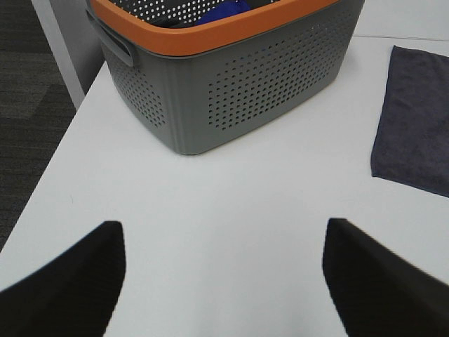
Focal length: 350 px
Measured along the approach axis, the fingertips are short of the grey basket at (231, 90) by 32 cm.
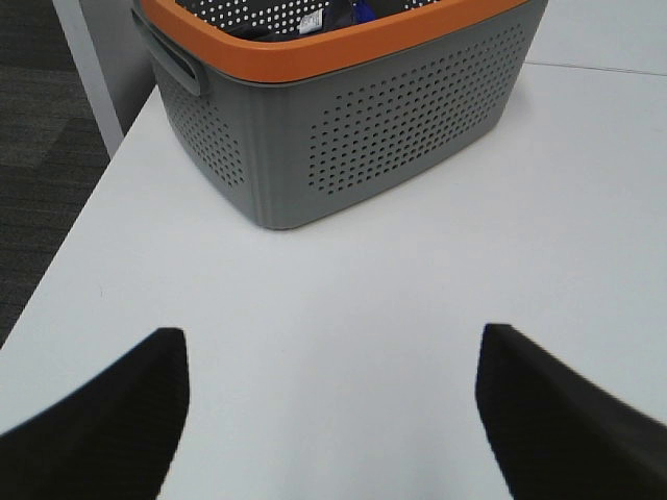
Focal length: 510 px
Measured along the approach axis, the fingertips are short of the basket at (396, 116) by 34 cm.
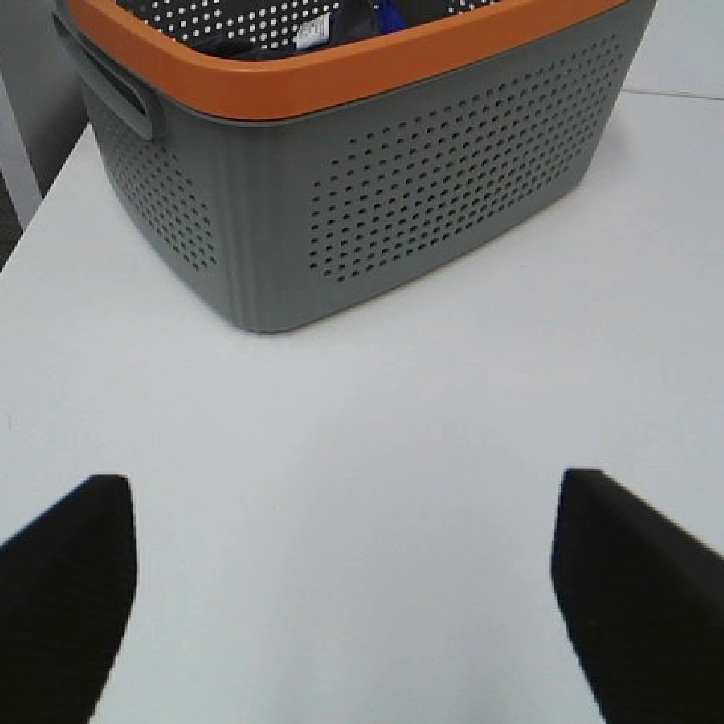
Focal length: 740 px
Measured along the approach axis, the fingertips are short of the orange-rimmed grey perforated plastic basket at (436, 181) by 35 cm.
